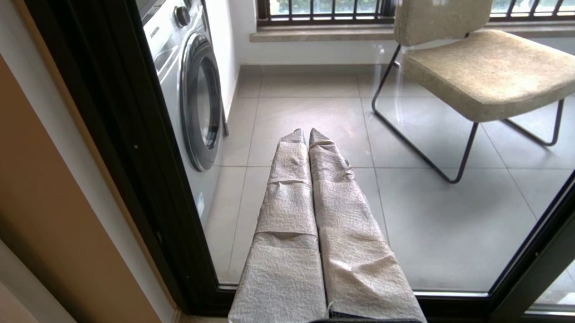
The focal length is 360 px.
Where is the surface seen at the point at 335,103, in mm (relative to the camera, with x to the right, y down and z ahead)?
(261, -311, 1989)

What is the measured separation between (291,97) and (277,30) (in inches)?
15.75

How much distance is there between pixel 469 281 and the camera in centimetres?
125.1

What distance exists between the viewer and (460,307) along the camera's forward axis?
1123 mm

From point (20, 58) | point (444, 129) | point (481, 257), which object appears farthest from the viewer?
point (444, 129)

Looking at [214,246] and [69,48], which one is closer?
[69,48]

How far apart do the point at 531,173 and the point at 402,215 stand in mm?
638

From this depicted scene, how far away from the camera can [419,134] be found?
5.882ft

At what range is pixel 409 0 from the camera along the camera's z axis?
60.86 inches

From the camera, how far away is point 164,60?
980mm

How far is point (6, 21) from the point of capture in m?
0.483

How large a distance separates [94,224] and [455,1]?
168.1 centimetres

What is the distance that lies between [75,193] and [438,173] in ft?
4.722

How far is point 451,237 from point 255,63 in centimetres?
142.5

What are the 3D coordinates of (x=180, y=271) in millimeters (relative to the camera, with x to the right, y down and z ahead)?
(-316, 329, 1064)

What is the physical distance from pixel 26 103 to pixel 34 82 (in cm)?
3.7

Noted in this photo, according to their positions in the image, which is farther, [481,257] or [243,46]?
[243,46]

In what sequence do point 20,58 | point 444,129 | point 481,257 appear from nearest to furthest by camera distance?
point 20,58 → point 481,257 → point 444,129

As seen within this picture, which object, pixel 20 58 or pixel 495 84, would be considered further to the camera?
pixel 495 84

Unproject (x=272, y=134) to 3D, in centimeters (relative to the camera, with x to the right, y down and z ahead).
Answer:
(-7.0, -12.7, 181.4)

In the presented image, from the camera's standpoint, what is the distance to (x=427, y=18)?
63.79 inches

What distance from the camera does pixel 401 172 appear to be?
5.362 ft

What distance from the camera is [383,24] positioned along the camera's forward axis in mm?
2045
